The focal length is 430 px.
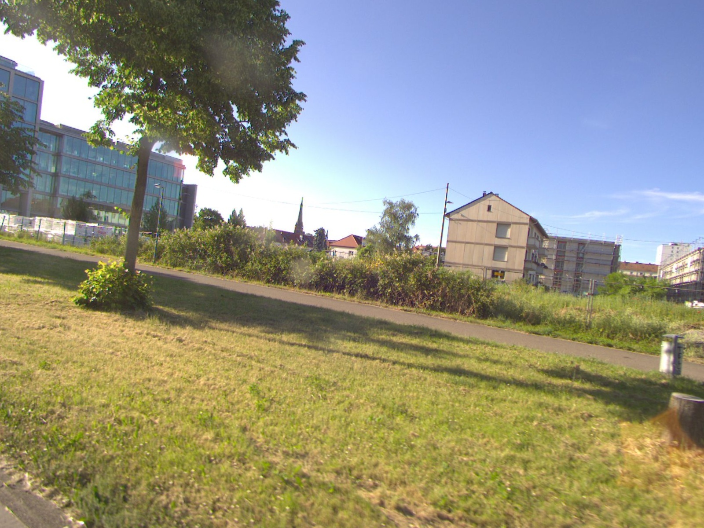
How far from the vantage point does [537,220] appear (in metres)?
52.1

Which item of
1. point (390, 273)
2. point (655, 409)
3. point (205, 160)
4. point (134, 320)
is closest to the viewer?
point (655, 409)

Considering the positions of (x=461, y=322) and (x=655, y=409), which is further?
(x=461, y=322)

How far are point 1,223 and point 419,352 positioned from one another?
50599 mm

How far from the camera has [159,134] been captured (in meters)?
7.23

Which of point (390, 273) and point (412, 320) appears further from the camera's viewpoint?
point (390, 273)

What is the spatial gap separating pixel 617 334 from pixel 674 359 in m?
6.50

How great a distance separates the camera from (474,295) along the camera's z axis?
16193 mm

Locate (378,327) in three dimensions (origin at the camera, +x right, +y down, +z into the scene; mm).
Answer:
(672, 1548, 10921)

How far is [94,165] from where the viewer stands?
262 ft

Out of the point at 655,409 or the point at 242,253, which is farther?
the point at 242,253

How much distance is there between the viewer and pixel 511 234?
53.6m

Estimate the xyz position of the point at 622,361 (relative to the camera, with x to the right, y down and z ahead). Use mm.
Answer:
(6604, 2288, 10517)

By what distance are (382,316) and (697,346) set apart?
9603 mm

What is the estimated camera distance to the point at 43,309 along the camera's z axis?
8.32m

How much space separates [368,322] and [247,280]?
1124cm

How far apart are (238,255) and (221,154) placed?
13948 mm

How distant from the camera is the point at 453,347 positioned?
9315 mm

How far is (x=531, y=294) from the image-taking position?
24.1 meters

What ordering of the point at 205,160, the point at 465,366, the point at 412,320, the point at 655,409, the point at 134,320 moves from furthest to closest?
1. the point at 412,320
2. the point at 205,160
3. the point at 134,320
4. the point at 465,366
5. the point at 655,409

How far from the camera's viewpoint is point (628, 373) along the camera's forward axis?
27.0ft

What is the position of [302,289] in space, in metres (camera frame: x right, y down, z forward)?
(-2.24, 1.10, 19.55)

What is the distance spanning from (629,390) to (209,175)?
9772mm
